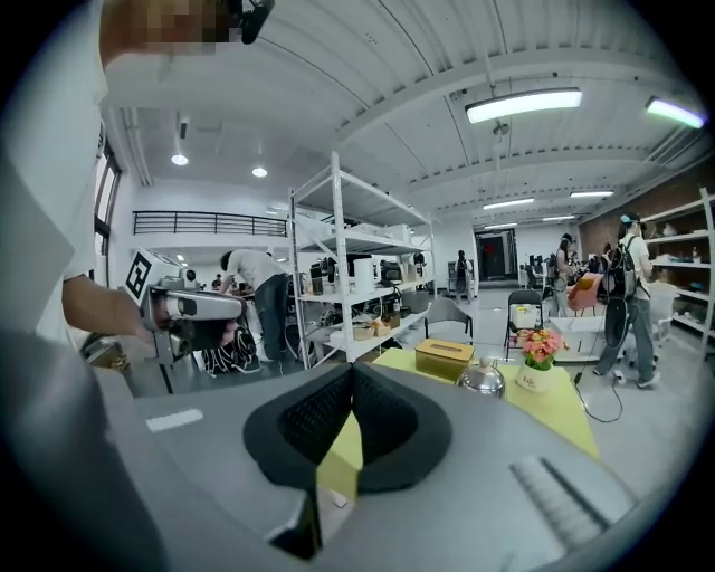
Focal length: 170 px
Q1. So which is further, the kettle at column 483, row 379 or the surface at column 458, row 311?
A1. That would be the surface at column 458, row 311.

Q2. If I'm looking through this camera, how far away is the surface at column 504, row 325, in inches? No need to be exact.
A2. 95 inches.

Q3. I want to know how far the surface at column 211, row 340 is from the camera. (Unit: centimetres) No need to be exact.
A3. 21 centimetres from the camera.

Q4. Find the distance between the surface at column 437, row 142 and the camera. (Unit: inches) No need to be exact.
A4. Close to 74 inches.

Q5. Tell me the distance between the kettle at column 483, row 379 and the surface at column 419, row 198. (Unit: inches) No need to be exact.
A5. My estimate is 176 inches.

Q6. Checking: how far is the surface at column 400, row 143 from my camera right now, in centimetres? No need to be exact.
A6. Approximately 195 centimetres.

